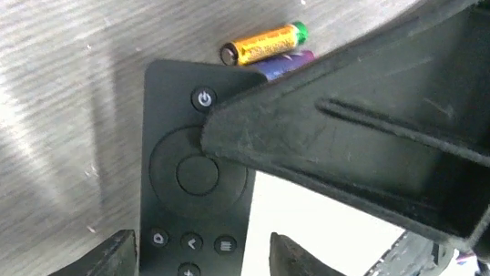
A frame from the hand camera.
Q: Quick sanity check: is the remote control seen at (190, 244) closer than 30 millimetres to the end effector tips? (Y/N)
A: Y.
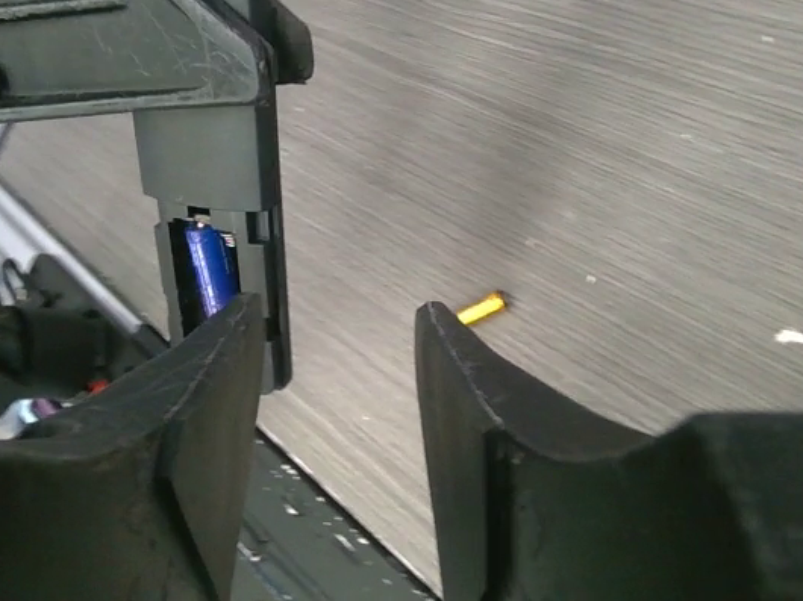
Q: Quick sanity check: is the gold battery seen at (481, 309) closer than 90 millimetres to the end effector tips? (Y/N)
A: N.
